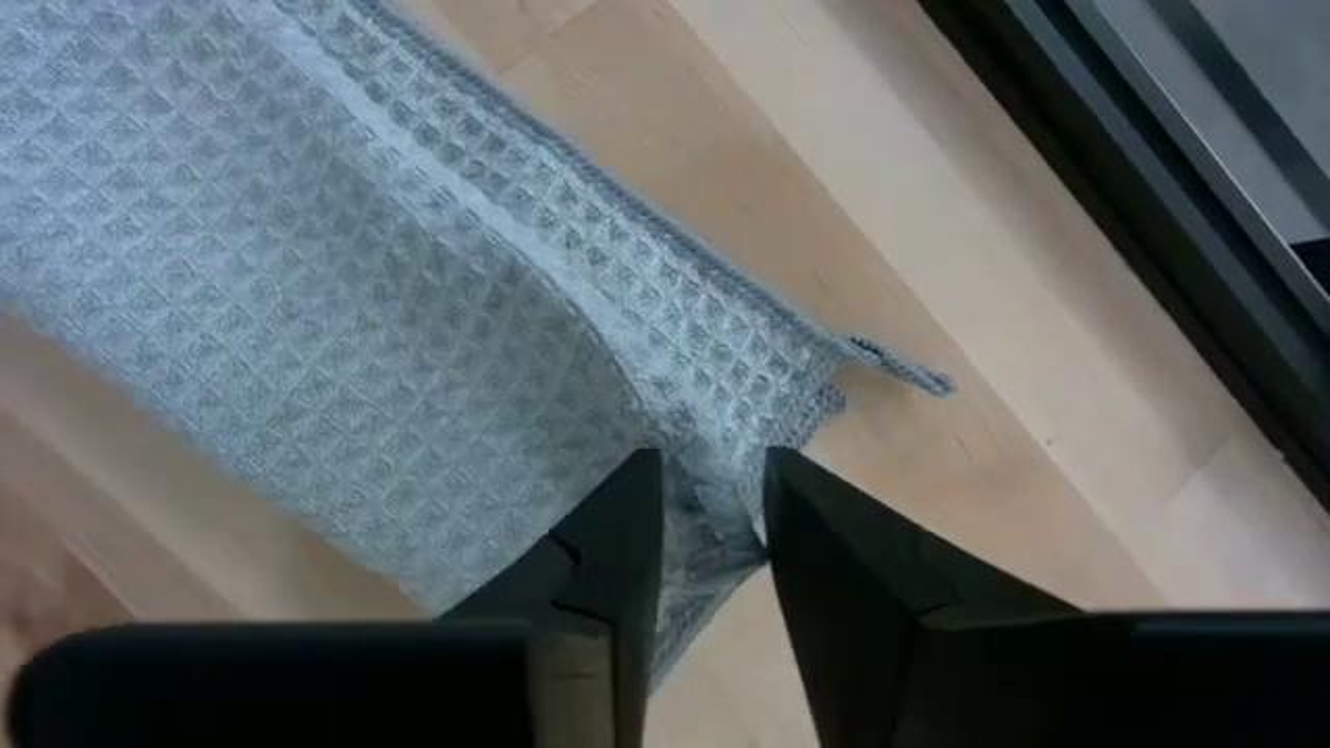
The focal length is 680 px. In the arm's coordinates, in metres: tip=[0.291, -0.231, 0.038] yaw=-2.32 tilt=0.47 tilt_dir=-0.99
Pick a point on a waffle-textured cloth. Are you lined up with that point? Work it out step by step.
Waffle-textured cloth: at (321, 248)
Spot straight below the gripper: (705, 479)
Error right in the image ≈ -0.076 m
Error up in the image ≈ 0.045 m
Image right, in the arm's axes = (cos(yaw), sin(yaw)) = (cos(-2.32), sin(-2.32)) = (-0.681, -0.732)
Image up, in the arm's axes = (-sin(yaw), cos(yaw)) = (0.732, -0.681)
Move = error right · image right + error up · image up = -0.076 · (-0.681, -0.732) + 0.045 · (0.732, -0.681) = (0.085, 0.025) m
New position = tip + move = (0.291, -0.231) + (0.085, 0.025) = (0.376, -0.206) m
Length of the move = √(0.085² + 0.025²) = 0.089 m
Lined up (within 0.02 m)? 0.089 ≥ 0.02, so no
